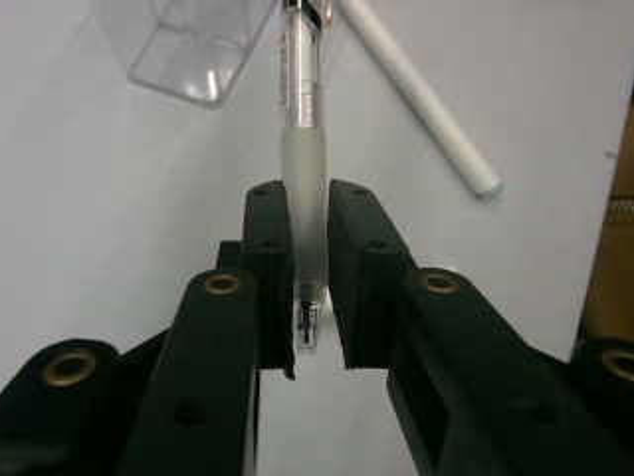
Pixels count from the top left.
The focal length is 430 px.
The camera depth at the organiser @ [191, 44] is 0.242 m.
Out of point [153, 52] and point [195, 238], the one further from the camera is point [153, 52].
The z-distance from the camera to the marker @ [419, 92] is 0.228 m.
The distance between the lens and point [547, 231] is 0.217 m.
